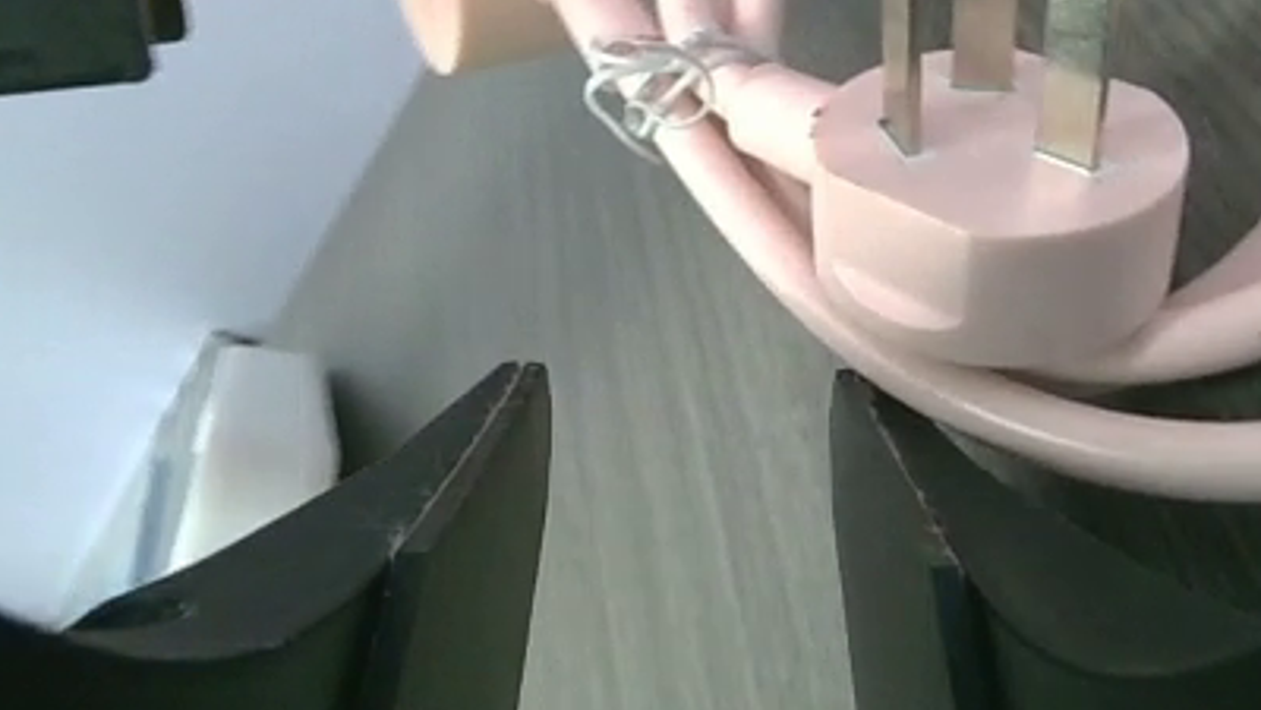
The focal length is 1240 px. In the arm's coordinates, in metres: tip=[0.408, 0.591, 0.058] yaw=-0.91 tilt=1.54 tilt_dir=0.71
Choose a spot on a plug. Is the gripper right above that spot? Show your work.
Plug: pixel (1000, 187)
Going straight down, the gripper lands at: (867, 460)
Gap right in the picture: about 0.055 m
Gap up in the picture: about -0.007 m, ignoring height (the point only appears above the landing spot because of the viewpoint)
Picture right, in the arm's axes = (cos(yaw), sin(yaw)) = (cos(-0.91), sin(-0.91)) = (0.614, -0.790)
Picture up, in the arm's axes = (-sin(yaw), cos(yaw)) = (0.790, 0.614)
Move = gap right * picture right + gap up * picture up = 0.055 * (0.614, -0.790) + (-0.007) * (0.790, 0.614) = (0.028, -0.048) m
New position = tip + move = (0.408, 0.591) + (0.028, -0.048) = (0.436, 0.543) m
Length of the move = sqrt(0.028^2 + (-0.048)^2) = 0.056 m
Lined up (within 0.02 m)? 0.056 >= 0.02, so no
